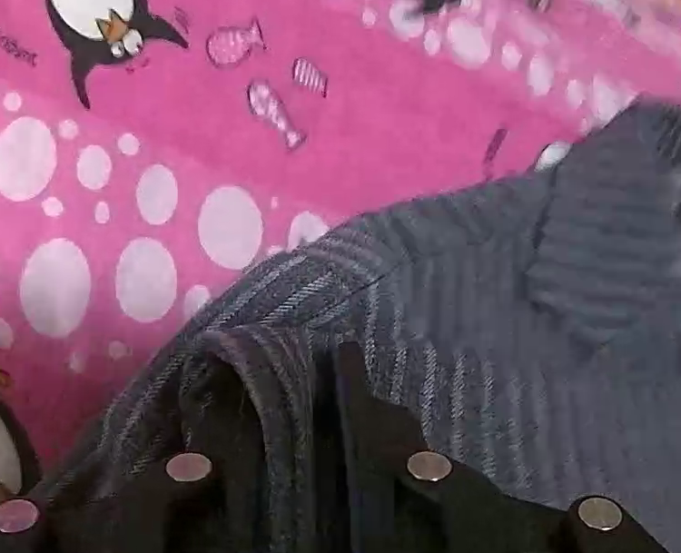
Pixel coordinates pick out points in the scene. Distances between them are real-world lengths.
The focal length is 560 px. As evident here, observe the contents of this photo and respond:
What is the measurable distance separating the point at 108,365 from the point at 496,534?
0.318ft

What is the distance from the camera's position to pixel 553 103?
0.217 metres

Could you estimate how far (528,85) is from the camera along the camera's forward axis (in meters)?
0.211

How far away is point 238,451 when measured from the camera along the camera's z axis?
88mm

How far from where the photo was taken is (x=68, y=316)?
124 mm

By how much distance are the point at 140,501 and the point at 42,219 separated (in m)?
0.085

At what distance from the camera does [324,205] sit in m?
0.167

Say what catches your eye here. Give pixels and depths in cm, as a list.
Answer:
- grey sweater [606,324]: 16.3 cm

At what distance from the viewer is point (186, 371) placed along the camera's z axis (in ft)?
0.340

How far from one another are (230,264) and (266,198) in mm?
24

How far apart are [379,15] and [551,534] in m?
0.171

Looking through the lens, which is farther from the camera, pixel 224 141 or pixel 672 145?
pixel 672 145

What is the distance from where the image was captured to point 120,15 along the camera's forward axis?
149 mm

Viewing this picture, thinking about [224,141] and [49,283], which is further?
[224,141]

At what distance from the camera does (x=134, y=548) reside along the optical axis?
62mm

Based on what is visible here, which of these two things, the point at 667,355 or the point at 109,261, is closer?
the point at 109,261

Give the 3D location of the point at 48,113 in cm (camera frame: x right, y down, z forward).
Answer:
(-7.9, -4.4, 13.3)

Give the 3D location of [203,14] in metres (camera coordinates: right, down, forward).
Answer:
(-0.043, -0.084, 0.162)
